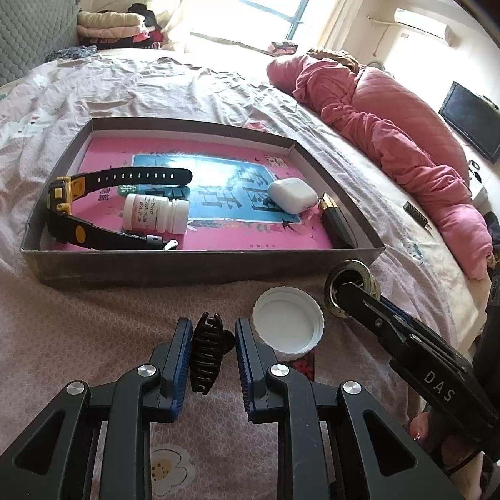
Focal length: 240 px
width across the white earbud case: 4 centimetres
